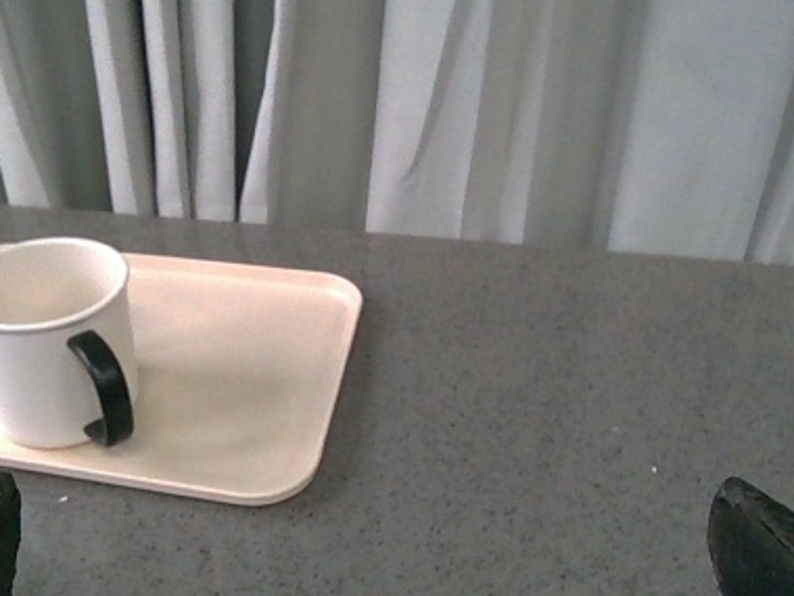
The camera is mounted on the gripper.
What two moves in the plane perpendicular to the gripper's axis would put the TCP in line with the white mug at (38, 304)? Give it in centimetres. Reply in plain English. To line the gripper up with the white mug at (38, 304) in its own frame, it should move 16.3 centimetres left and 17.4 centimetres down.
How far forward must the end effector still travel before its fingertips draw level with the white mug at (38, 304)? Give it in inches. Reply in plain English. Along where the gripper points, the separation between its tips and the white mug at (38, 304) is 14.0 inches.
